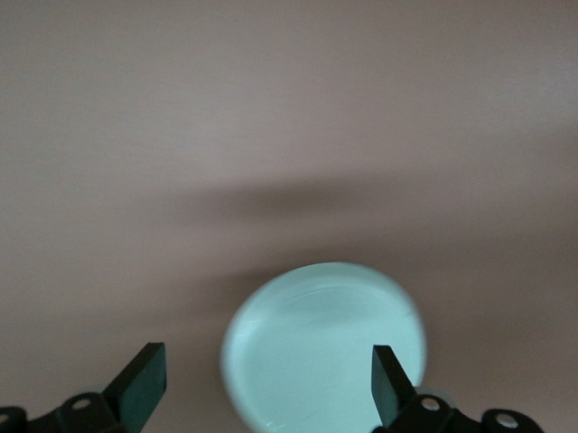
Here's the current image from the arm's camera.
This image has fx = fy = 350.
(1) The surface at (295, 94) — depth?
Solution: ~272 mm.
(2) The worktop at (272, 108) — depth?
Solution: ~272 mm.
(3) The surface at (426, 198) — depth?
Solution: ~304 mm.
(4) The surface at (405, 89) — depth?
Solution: ~285 mm.
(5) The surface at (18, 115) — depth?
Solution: ~259 mm.
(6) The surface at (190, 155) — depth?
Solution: ~275 mm.
